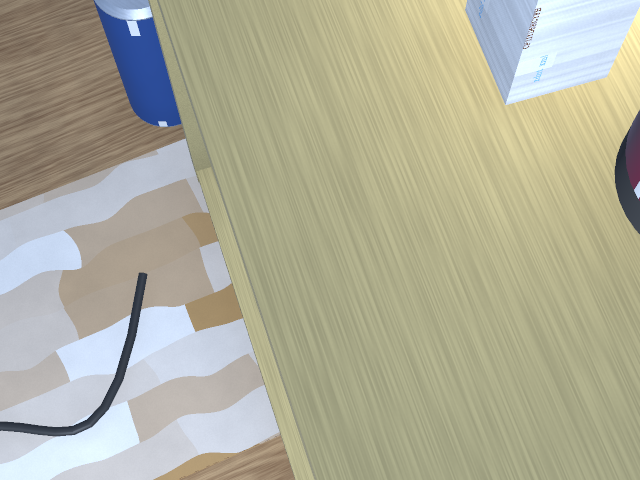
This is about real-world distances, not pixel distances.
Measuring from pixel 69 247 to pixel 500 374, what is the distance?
0.40 meters

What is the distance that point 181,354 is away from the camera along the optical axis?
64.6 centimetres

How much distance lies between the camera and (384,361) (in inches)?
13.46

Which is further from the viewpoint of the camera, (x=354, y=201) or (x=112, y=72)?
(x=112, y=72)

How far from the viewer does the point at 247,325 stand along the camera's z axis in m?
0.64

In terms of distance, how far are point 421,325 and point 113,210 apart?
380 mm

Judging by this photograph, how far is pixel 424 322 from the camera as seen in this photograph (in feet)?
1.14

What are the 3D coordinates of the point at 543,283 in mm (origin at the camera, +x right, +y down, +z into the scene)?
(75, 15, 352)

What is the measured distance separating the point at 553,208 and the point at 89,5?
482 millimetres

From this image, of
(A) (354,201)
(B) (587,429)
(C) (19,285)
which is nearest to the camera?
(B) (587,429)

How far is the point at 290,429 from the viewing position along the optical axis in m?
0.61

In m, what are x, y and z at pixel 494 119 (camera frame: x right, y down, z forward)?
(0.063, -0.043, 0.375)

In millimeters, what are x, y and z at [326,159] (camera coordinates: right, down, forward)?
(2, -29, 370)

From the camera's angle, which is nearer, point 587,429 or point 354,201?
point 587,429

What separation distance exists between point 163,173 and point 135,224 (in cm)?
4.0

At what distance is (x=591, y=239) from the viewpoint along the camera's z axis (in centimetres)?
35.7

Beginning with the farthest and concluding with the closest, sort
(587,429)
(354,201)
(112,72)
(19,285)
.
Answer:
(112,72)
(19,285)
(354,201)
(587,429)

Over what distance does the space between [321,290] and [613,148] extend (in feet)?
0.38

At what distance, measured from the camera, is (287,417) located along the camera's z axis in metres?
0.61

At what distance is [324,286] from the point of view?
0.35m

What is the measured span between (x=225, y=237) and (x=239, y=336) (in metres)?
0.06

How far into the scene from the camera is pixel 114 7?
58.6 centimetres

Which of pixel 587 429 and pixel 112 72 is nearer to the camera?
pixel 587 429
